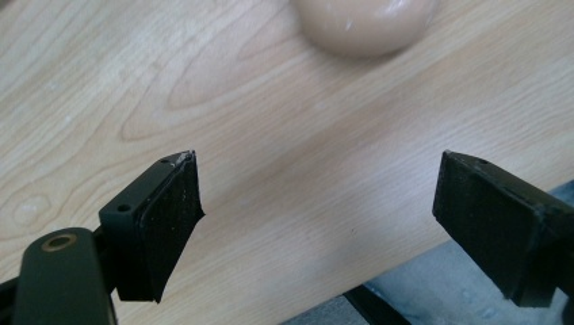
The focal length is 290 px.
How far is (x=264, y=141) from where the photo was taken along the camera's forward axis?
0.137 metres

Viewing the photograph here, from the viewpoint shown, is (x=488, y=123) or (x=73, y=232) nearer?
(x=73, y=232)

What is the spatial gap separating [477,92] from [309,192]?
0.282ft

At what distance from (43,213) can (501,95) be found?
0.229 meters

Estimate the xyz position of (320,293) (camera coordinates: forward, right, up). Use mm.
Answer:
(158, 18, -70)

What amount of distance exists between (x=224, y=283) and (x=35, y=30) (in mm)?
149

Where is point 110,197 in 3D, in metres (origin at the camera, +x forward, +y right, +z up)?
(0.149, -0.090, -0.017)

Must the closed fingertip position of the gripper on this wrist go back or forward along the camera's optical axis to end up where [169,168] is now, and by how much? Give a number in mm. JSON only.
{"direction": "back", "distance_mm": 29}

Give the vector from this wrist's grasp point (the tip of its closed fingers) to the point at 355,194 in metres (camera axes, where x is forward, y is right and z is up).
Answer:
(0.028, 0.023, -0.008)

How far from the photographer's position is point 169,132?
138 millimetres

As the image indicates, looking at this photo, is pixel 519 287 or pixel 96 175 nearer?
pixel 519 287

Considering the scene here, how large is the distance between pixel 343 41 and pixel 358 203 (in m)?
0.075

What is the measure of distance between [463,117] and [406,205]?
0.047 meters

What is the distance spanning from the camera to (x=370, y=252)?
150mm

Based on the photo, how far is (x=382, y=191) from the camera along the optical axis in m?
0.140

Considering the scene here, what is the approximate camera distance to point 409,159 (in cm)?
13.5

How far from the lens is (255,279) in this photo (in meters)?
0.158

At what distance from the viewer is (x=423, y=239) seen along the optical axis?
0.479ft

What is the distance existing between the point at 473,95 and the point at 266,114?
91 mm

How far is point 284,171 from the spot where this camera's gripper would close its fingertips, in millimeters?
29

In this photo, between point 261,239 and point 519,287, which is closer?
point 519,287

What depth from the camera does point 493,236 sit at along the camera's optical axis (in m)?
0.074

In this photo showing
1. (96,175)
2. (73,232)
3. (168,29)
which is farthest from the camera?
(96,175)

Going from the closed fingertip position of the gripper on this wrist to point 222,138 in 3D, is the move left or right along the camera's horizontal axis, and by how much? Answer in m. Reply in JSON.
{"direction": "left", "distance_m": 0.040}

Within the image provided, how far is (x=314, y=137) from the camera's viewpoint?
5.33 inches

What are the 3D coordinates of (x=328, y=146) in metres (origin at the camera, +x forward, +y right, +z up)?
(0.136, 0.019, 0.007)

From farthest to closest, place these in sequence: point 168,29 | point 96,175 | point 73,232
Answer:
point 96,175 > point 168,29 > point 73,232
